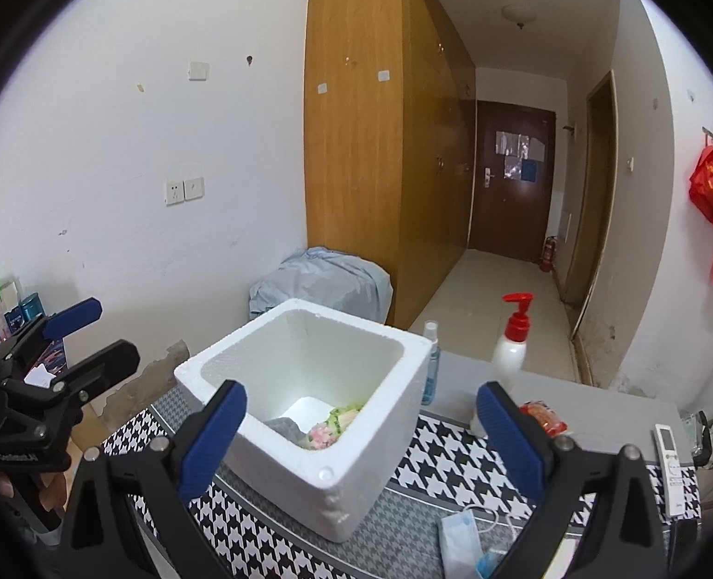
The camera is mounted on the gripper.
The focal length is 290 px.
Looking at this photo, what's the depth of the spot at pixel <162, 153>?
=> 0.79 m
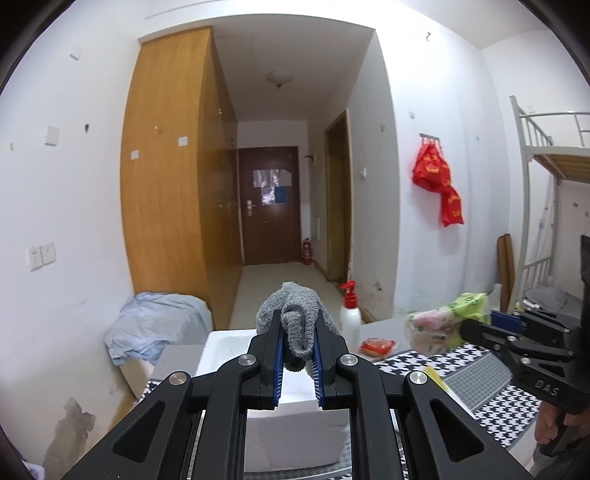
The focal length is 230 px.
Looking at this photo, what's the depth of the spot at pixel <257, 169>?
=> 3.62 m
